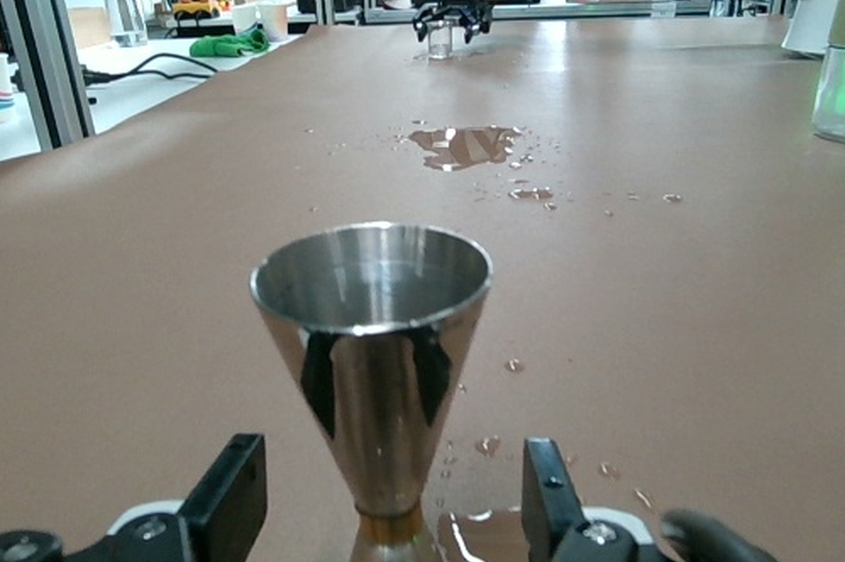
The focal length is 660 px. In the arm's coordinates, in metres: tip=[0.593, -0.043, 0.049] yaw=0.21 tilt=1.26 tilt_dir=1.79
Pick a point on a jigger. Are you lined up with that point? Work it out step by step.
Jigger: at (370, 307)
Where the gripper would land if lowered straight down: (392, 487)
Gap right in the image ≈ 0.000 m
Gap up in the image ≈ 0.001 m
Image right, in the arm's axes = (cos(yaw), sin(yaw)) = (cos(0.21), sin(0.21)) = (0.978, 0.208)
Image up, in the arm's axes = (-sin(yaw), cos(yaw)) = (-0.208, 0.978)
Move = gap right × image right + gap up × image up = 0.000 × (0.978, 0.208) + 0.001 × (-0.208, 0.978) = (0.000, 0.001) m
New position = tip + move = (0.593, -0.043) + (0.000, 0.001) = (0.593, -0.042) m
Distance to move = √(0.000² + 0.001²) = 0.001 m
Lined up (within 0.02 m)? 0.001 < 0.02, so yes
